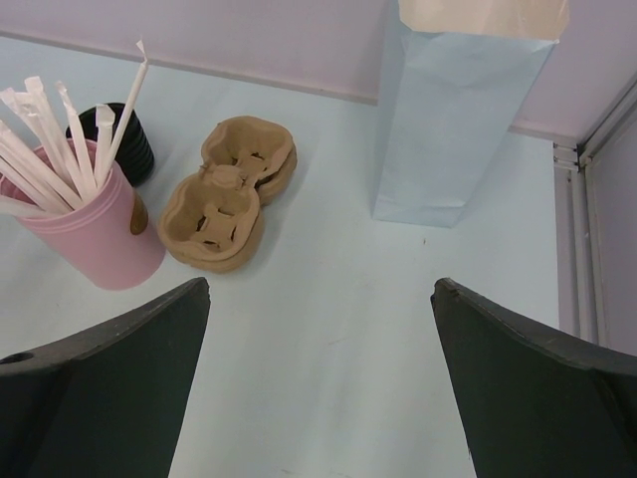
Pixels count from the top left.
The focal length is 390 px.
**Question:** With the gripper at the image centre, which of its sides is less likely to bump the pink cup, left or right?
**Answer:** right

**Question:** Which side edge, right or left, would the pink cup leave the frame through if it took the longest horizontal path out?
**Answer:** right

